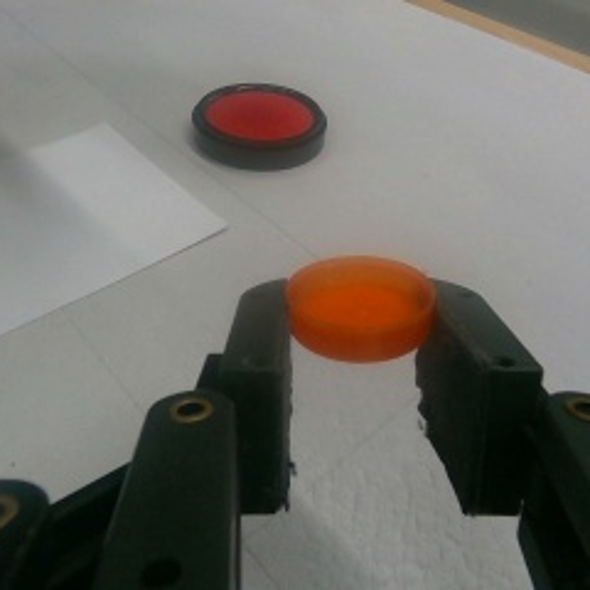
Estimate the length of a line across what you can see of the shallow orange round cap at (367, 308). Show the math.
Actual size ≈ 2.3 cm
Endpoints: (288, 308), (433, 308)
Size in pixels = 433 - 288 = 145 px
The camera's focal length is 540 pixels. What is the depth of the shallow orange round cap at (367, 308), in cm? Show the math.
Depth = focal length × actual size / size in pixels = 540 × 2.3 / 145 = 8.6 cm
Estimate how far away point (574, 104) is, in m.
0.34
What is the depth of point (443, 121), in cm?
31.2
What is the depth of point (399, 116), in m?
0.31
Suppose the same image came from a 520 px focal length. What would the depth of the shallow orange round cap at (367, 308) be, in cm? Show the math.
Depth = focal length × actual size / size in pixels = 520 × 2.3 / 145 = 8.2 cm
